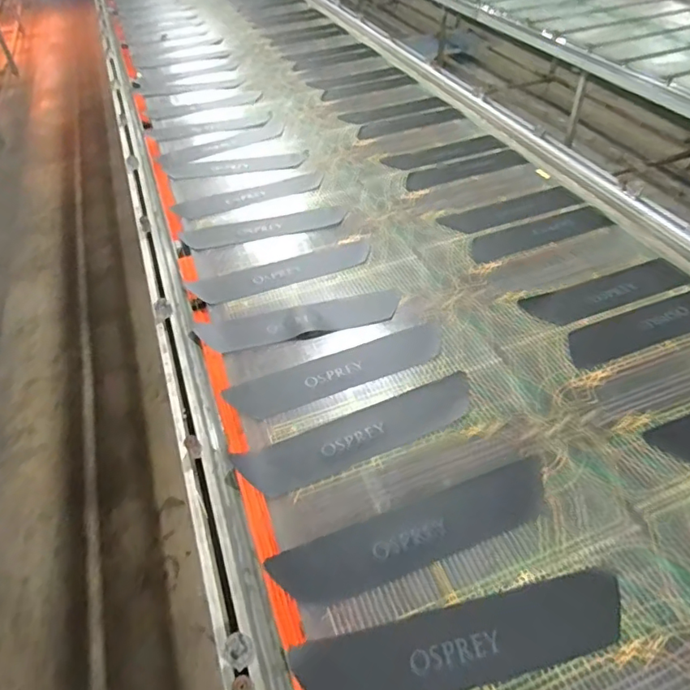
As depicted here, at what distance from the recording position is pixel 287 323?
1178 mm

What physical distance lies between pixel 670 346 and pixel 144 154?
5.478ft

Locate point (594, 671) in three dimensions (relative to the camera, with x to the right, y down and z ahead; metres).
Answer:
(0.331, 0.433, 0.694)

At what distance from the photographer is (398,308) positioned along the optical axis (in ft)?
3.975

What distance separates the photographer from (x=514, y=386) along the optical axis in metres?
1.028

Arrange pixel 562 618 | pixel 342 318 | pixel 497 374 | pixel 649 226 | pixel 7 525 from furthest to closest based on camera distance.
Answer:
pixel 7 525, pixel 649 226, pixel 342 318, pixel 497 374, pixel 562 618

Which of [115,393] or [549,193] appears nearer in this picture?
[549,193]

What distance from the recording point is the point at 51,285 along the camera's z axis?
7.964 ft

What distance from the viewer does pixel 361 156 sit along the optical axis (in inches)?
68.93

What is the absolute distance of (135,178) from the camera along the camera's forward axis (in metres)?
1.629

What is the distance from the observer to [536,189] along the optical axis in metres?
1.529

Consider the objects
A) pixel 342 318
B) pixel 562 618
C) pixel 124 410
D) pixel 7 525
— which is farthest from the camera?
pixel 124 410

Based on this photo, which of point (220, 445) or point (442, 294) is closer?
point (220, 445)

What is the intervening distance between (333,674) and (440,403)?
19.33 inches

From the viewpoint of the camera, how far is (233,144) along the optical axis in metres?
1.872

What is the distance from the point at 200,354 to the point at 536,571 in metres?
0.752

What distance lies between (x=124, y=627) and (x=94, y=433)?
0.689 m

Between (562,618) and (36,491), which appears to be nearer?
(562,618)

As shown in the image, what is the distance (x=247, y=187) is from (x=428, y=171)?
0.565 meters

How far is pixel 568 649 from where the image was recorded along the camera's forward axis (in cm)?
71.3

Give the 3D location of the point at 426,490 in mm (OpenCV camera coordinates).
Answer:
(138, 246, 885)

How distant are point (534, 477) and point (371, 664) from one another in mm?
399

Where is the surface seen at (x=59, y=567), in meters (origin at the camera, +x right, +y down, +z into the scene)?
(-0.880, 0.685, 1.614)
